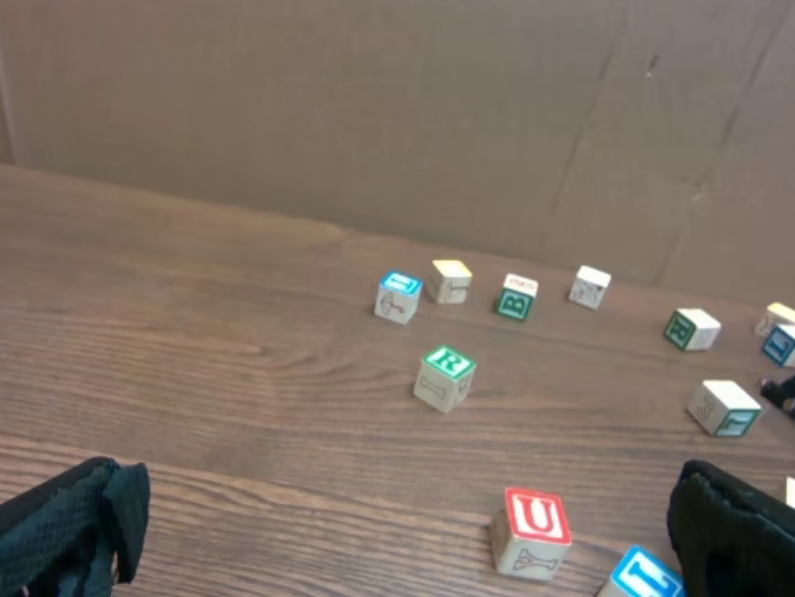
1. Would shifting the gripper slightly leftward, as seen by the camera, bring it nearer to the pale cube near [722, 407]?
no
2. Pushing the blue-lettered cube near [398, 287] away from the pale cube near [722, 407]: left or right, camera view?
left
